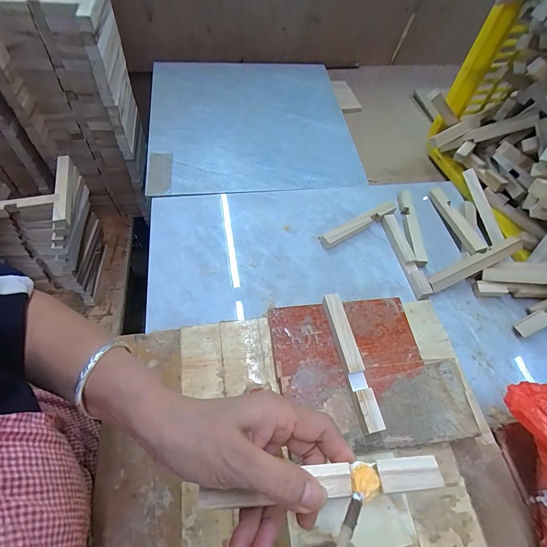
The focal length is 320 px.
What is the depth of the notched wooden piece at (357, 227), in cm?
52.9
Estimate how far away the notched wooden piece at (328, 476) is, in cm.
19.6
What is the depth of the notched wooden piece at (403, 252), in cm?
50.4
